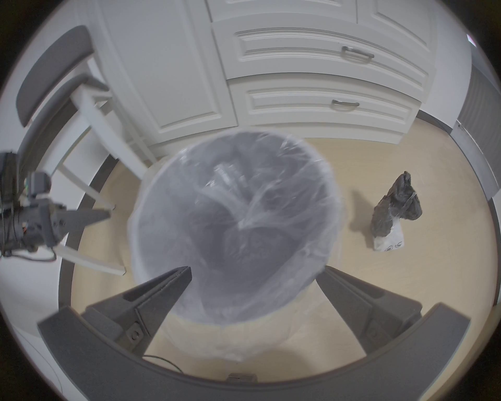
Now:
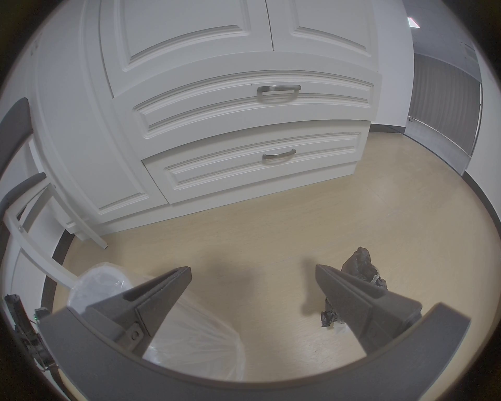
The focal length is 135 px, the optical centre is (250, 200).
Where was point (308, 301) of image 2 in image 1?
[355, 221]
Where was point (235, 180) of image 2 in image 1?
[304, 116]
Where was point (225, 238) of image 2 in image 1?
hidden
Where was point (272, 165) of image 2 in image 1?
[338, 111]
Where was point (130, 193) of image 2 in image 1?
[202, 111]
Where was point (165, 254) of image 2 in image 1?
hidden
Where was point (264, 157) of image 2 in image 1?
[333, 101]
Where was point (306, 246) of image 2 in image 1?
[355, 182]
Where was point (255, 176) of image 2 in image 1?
[320, 117]
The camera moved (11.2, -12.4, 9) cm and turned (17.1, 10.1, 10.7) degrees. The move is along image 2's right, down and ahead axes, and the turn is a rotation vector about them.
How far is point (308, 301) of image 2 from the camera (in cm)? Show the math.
Same point in image 1: (355, 221)
Lens distortion: too large to triangulate
Depth by eye: about 25.1 cm
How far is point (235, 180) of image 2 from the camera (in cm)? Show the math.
Same point in image 1: (304, 116)
Lens distortion: too large to triangulate
Depth by eye: about 43.5 cm
